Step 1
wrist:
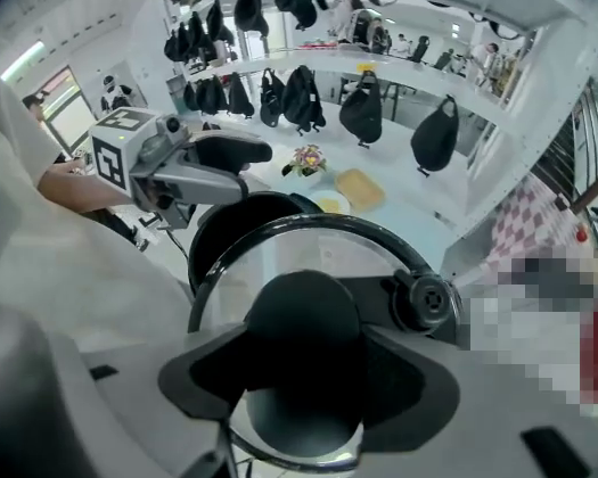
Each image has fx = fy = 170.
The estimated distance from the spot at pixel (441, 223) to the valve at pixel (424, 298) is 56 centimeters.
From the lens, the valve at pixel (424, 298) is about 10 centimeters away.
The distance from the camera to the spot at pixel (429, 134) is 40 centimeters.
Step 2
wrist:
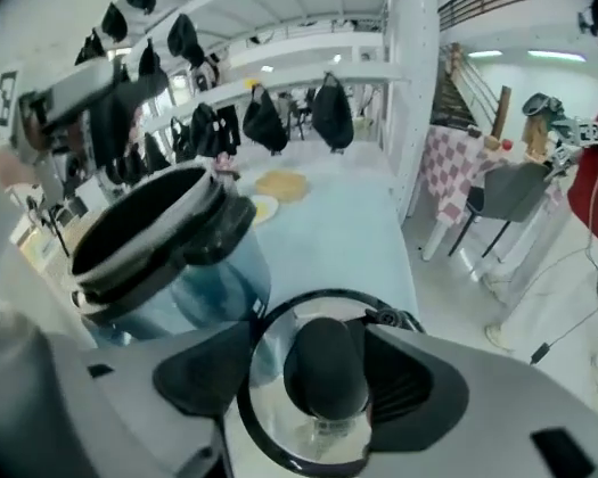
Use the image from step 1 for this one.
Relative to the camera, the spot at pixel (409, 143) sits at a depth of 79 centimeters.
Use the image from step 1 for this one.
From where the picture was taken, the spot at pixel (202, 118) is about 120 centimeters away.
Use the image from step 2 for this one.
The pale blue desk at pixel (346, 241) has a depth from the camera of 37 centimeters.
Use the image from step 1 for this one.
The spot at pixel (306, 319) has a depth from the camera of 9 centimeters.
